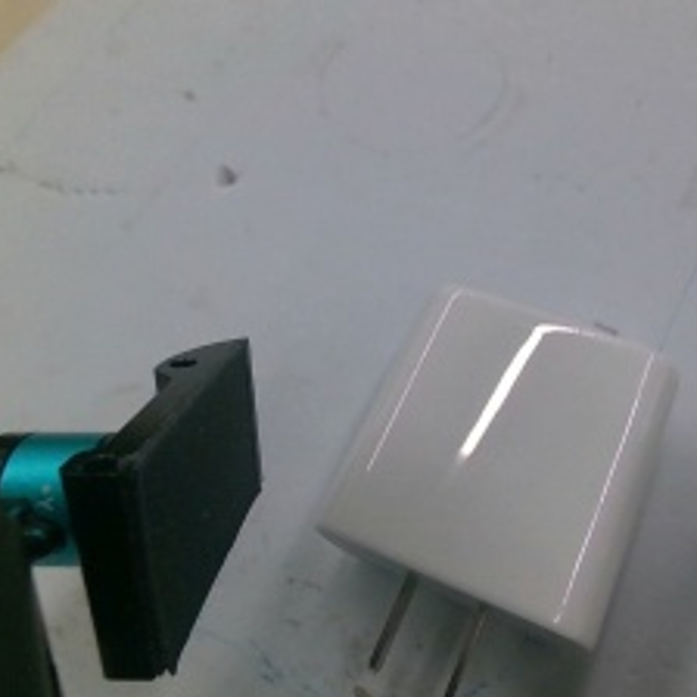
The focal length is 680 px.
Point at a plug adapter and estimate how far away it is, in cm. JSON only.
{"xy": [493, 483], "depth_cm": 10.7}
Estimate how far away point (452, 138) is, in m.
0.17
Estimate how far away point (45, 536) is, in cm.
7.2
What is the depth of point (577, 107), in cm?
17.1
